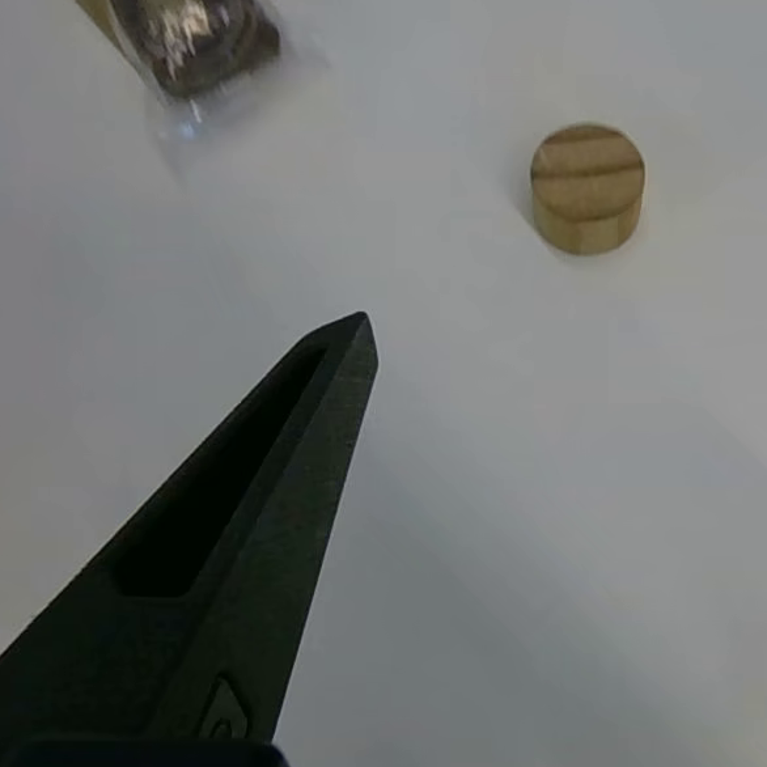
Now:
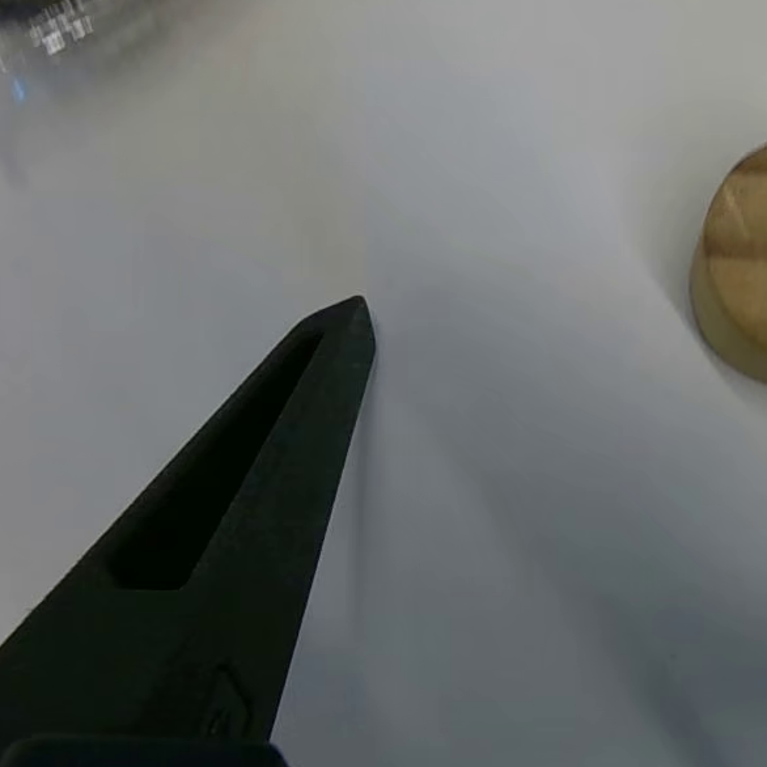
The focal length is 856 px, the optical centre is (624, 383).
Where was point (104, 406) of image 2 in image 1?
[232, 286]
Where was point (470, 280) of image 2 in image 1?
[423, 220]
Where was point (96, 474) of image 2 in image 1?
[230, 318]
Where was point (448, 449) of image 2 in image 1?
[414, 299]
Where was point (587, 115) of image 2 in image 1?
[482, 138]
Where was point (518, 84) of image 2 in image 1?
[446, 125]
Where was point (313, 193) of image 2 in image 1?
[339, 181]
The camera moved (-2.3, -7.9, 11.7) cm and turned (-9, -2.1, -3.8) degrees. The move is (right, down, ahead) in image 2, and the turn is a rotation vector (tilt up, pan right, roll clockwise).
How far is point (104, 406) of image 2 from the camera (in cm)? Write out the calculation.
Same point in image 1: (232, 286)
Lens distortion: small
Without the rotation = (232, 286) rotated by (9, 2.1, 3.8) degrees = (269, 123)
Disparity in y = 123 − 406 = -283 px
Pixels from centre = 123 − 383 = -260 px
Depth = (focal length × move down − pixels from centre × move ahead) ÷ disparity = (856 × (-7.9) − (-260) × 11.7) ÷ (-283) = (-6762.4 − (-3042)) ÷ (-283) = -3720.4 ÷ (-283) = 13.1 cm
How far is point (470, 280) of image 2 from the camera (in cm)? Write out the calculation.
Same point in image 1: (423, 220)
Lens distortion: small
Without the rotation = (423, 220) rotated by (9, 2.1, 3.8) degrees = (464, 64)
Disparity in y = 64 − 280 = -216 px
Pixels from centre = 64 − 383 = -319 px
Depth = (focal length × move down − pixels from centre × move ahead) ÷ disparity = (856 × (-7.9) − (-319) × 11.7) ÷ (-216) = (-6762.4 − (-3732.3)) ÷ (-216) = -3030.1 ÷ (-216) = 14.0 cm
